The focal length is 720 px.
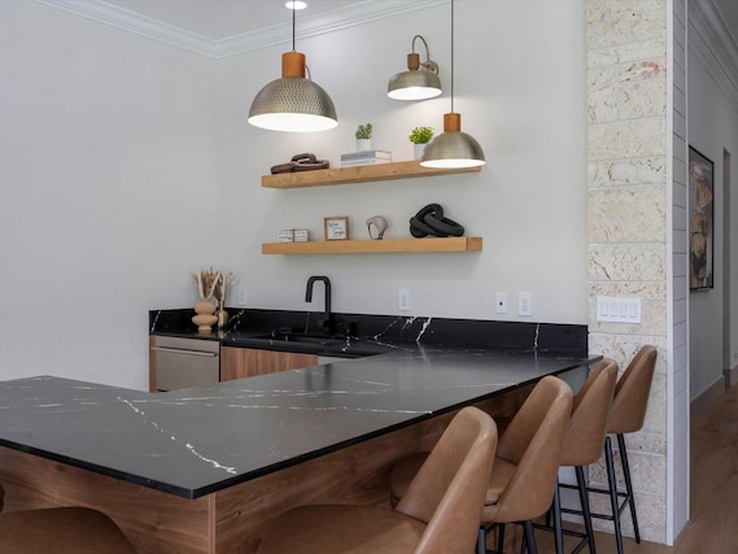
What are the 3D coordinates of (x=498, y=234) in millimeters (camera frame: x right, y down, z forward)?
(685, -226, 3802)

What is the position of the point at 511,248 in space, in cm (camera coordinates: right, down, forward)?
(75, -15, 376)

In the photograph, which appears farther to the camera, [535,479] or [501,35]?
[501,35]

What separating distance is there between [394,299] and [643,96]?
5.59 ft

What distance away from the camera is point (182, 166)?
15.6 ft

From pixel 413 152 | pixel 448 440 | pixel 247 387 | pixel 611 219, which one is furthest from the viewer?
pixel 413 152

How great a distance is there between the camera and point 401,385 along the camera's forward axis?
2.42 m

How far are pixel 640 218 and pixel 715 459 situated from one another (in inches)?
85.8

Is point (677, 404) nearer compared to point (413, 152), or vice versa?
point (677, 404)

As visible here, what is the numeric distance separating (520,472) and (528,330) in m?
1.82

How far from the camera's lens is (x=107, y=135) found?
168 inches

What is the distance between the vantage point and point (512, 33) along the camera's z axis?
148 inches

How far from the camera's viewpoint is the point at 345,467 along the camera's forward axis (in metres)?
2.07

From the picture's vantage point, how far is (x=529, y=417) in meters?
2.28

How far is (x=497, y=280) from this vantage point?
3.80 metres

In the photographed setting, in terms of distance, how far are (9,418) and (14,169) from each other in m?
2.35

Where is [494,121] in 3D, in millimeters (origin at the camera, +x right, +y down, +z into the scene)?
(666, -825, 3812)

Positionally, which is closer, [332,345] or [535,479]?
[535,479]

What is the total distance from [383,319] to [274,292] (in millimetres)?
891

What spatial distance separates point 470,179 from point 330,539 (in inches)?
103

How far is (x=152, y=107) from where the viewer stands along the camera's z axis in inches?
179

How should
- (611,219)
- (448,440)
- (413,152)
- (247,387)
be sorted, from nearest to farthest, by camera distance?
(448,440) → (247,387) → (611,219) → (413,152)

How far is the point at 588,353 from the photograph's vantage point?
3443mm
